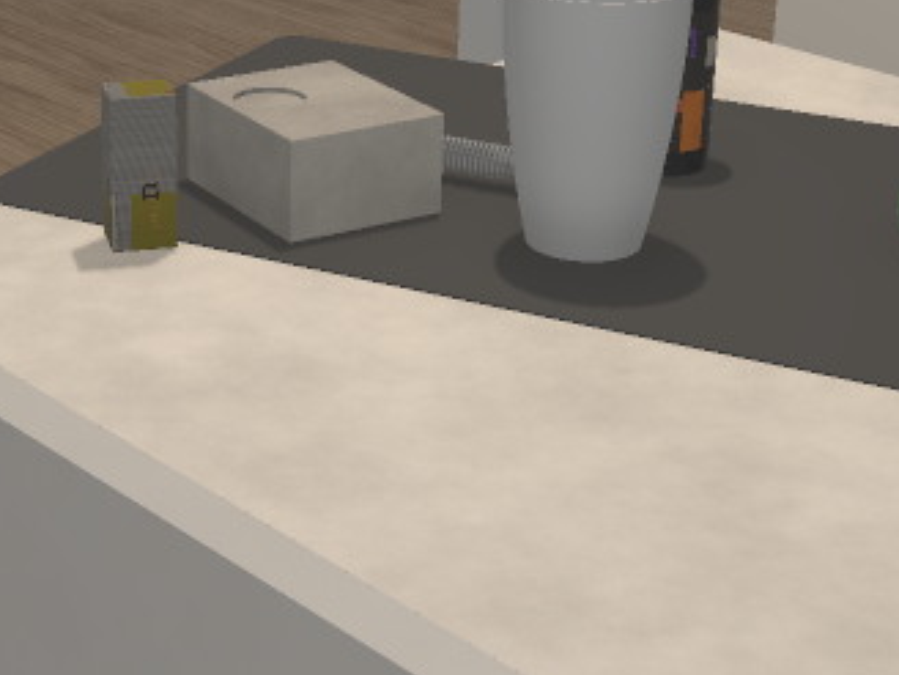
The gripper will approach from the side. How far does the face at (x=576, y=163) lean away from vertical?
9°

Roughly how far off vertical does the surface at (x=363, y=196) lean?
0°

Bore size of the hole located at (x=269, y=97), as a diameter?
4.1 centimetres

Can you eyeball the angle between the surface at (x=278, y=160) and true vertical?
0°

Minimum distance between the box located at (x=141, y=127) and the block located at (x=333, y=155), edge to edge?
4.8 centimetres

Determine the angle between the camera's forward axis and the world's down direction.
66°

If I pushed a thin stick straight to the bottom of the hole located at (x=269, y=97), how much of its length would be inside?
0.3 centimetres

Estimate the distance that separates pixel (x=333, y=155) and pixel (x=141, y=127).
10.6 centimetres

